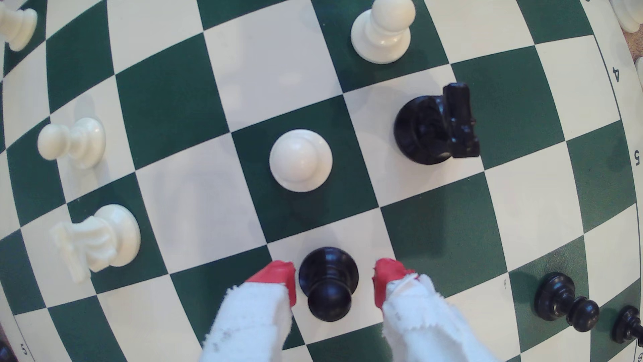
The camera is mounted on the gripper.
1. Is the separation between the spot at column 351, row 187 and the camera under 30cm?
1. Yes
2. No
1.
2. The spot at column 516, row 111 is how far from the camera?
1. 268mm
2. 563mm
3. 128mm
3.
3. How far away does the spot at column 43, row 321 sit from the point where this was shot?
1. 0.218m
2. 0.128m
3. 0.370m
2.
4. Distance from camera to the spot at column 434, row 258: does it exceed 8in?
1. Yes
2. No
2.
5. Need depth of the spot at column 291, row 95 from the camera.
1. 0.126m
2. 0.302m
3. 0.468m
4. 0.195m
1.
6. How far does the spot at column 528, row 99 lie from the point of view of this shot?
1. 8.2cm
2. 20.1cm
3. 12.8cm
3.
